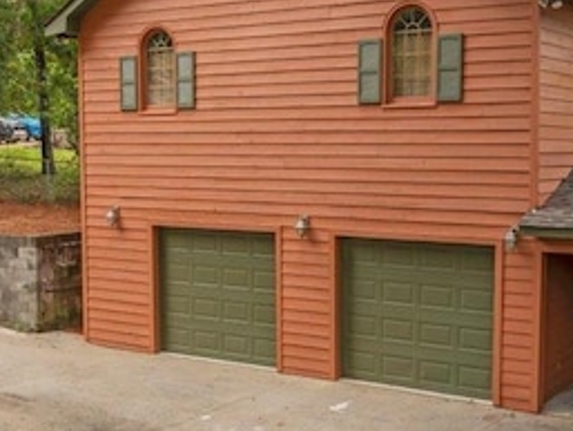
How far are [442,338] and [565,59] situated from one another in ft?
11.3

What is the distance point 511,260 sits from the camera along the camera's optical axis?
984 cm

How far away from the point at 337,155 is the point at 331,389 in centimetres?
280

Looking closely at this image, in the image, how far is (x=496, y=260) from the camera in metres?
9.98

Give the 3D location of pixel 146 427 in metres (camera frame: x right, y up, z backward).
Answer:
(-1.45, -2.19, -9.21)

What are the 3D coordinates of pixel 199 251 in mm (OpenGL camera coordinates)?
(-1187, -490, -12266)

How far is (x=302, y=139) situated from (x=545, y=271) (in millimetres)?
3305

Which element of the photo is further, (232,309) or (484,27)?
(232,309)

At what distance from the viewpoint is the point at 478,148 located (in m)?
9.97

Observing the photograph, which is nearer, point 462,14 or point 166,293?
point 462,14

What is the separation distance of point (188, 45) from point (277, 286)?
3.38 meters

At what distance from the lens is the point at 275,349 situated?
11.6 metres

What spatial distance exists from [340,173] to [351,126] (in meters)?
0.58

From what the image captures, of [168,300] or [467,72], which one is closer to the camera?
[467,72]

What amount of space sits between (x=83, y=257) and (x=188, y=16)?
3.89 meters

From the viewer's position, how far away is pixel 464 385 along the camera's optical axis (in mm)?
10332

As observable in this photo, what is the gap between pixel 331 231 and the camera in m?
11.0

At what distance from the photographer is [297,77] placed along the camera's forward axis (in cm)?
1109

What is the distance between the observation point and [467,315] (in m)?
10.3

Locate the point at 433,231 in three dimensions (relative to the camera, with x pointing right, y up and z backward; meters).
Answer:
(1.67, -0.18, -10.29)

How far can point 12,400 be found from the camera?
10047mm
